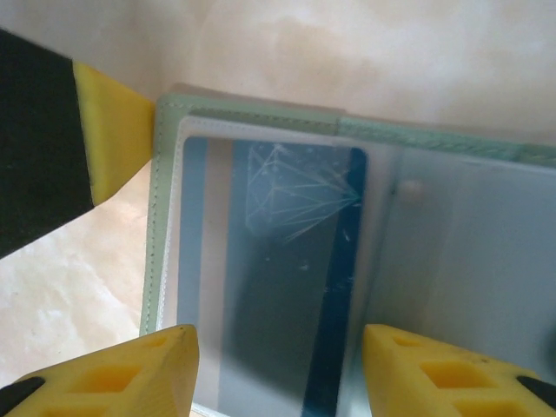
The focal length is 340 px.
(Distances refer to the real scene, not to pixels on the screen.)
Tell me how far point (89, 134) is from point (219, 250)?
0.167 feet

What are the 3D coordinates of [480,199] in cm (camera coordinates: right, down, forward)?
(5.0, -0.3, 8.4)

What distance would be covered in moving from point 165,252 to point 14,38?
7.5cm

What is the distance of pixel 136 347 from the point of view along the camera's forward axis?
76 millimetres

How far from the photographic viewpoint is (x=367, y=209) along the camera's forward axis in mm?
94

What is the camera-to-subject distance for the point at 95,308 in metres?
0.144

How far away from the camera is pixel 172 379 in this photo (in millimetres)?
74

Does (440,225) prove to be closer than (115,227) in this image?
Yes

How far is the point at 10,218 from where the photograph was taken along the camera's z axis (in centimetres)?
7.5

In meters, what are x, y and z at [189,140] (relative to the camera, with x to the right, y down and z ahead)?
(-0.029, -0.024, 0.112)

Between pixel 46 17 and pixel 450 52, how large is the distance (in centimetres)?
14.5

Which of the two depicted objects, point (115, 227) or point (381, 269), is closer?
point (381, 269)

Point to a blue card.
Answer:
(287, 261)

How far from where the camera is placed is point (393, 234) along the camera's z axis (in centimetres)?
9.3

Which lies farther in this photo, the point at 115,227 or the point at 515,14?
the point at 115,227

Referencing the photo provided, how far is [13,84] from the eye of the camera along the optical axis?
0.070 meters

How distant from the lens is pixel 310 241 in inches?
3.94
